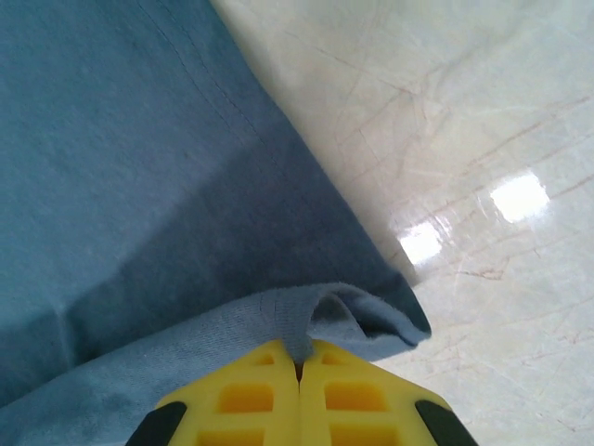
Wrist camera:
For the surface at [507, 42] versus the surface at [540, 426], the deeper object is the surface at [540, 426].
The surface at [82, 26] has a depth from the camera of 4.5 inches.
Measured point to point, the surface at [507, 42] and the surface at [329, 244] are 3.2 inches apart.
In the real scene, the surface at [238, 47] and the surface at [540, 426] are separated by 8.3 inches, point to point.
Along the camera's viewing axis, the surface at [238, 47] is 4.4 inches out.
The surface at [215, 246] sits 5.5 inches from the camera.
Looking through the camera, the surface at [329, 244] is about 5.1 inches away.
